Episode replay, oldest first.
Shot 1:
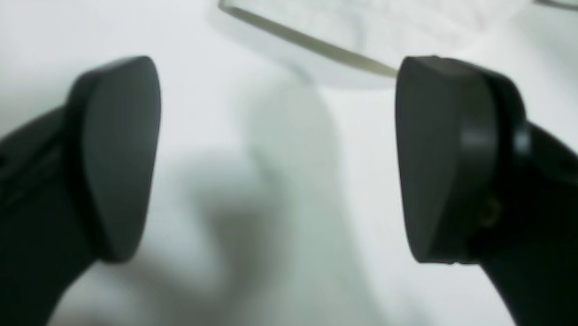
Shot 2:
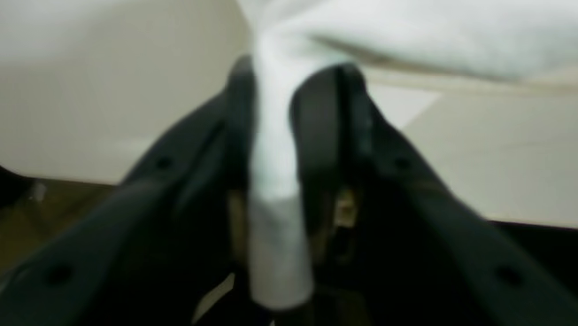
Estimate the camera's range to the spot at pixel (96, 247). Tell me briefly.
Around 6.8 centimetres.
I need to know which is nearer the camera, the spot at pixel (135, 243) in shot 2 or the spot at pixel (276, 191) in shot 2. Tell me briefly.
The spot at pixel (135, 243) in shot 2 is nearer the lens.
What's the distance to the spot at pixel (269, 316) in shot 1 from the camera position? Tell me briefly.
Its depth is about 13.1 centimetres.
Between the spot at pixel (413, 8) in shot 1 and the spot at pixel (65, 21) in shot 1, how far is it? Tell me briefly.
Looks like 11.3 centimetres.
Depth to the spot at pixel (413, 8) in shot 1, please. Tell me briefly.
The spot at pixel (413, 8) in shot 1 sits about 15.5 centimetres away.
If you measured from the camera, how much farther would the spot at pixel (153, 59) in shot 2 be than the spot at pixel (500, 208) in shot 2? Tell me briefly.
The spot at pixel (153, 59) in shot 2 sits 3.1 centimetres further back.
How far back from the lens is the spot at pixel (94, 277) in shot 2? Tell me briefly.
Roughly 6.3 centimetres.
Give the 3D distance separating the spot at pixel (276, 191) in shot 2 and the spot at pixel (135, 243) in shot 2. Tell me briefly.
That's roughly 3.3 centimetres.
